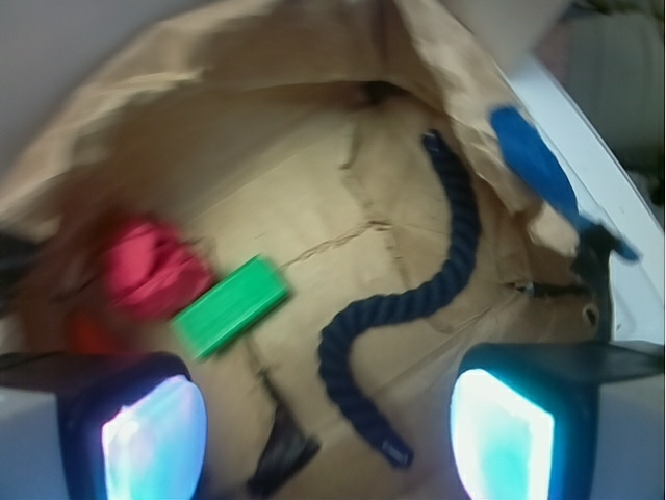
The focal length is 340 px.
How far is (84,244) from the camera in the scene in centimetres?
20.5

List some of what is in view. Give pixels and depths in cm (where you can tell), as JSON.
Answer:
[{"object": "brown paper bag", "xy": [261, 63], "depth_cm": 16.9}, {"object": "black tape scrap", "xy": [282, 453], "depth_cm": 19.6}, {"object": "green block", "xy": [230, 306], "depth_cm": 19.8}, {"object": "blue rope", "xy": [416, 302]}]

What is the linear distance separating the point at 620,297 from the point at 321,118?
0.772 ft

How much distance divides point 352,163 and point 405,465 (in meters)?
0.172

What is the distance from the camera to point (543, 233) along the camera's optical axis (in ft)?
0.351

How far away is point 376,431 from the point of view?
168 mm

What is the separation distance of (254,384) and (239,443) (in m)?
0.035

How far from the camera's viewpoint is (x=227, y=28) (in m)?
0.134

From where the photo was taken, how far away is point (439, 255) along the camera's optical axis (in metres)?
0.218

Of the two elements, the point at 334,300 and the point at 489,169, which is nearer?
the point at 489,169

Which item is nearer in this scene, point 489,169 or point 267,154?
point 489,169

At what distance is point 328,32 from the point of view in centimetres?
15.4

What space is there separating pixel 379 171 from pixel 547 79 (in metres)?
0.153

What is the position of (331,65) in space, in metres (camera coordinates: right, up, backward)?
(0.008, 0.098, -0.174)

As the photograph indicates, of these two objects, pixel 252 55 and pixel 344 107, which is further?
pixel 344 107

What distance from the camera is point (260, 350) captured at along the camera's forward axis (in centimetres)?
21.1

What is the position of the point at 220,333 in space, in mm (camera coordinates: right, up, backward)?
(-55, -45, -195)

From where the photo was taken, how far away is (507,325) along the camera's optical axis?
0.198m
